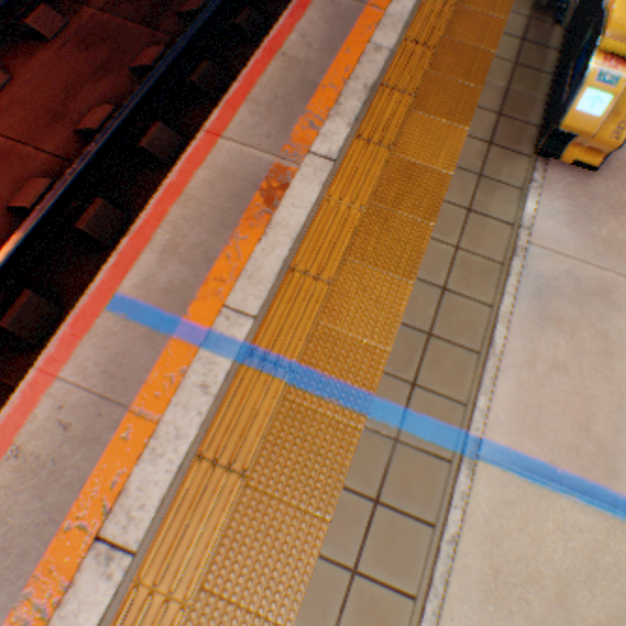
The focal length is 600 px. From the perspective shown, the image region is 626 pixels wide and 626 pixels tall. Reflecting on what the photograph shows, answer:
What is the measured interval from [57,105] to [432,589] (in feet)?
18.1

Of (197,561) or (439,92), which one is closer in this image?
(197,561)

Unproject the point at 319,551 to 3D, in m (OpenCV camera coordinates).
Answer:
(0.05, 1.18, 3.34)

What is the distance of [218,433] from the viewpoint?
11.7 feet

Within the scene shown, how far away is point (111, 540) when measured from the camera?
3.34 metres

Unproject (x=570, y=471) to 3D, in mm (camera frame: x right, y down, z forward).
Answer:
(1461, 858, 3513)

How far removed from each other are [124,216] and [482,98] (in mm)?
3349

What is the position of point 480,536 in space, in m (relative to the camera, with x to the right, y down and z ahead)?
(0.89, 1.14, 3.37)

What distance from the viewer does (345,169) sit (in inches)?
171

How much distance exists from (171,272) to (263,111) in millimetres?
1536

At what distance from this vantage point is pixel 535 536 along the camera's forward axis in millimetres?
3375

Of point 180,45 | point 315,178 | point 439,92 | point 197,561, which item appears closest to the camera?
point 197,561

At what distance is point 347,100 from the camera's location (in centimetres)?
463

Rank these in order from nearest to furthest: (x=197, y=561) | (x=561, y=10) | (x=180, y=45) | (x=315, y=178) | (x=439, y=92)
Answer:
(x=197, y=561) < (x=315, y=178) < (x=439, y=92) < (x=561, y=10) < (x=180, y=45)

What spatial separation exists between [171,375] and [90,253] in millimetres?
2212

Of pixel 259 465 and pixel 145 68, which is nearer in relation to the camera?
pixel 259 465

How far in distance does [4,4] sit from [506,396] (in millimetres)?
6413

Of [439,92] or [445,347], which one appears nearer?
[445,347]

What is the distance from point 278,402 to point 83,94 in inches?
172

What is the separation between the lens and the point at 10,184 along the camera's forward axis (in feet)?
18.5

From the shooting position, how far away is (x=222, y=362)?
373 cm

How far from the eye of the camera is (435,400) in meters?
3.68

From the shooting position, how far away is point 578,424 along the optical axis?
362 cm
